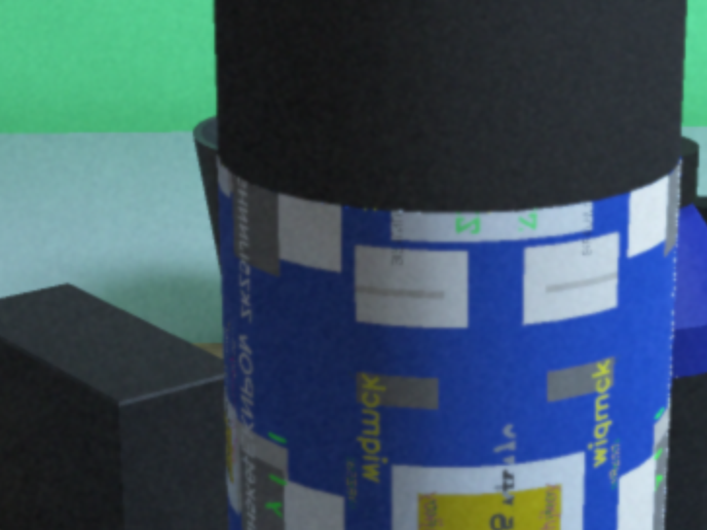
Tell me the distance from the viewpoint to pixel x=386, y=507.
14.3 inches.
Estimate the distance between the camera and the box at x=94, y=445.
20.6 inches.
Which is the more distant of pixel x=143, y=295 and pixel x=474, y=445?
Pixel x=143, y=295.
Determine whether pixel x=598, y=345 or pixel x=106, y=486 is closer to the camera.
Pixel x=598, y=345.
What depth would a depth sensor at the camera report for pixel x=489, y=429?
14.0 inches.
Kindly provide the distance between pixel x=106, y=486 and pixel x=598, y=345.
7.9 inches.
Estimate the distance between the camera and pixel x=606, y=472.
14.6 inches.
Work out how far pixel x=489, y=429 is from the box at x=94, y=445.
7.5 inches.
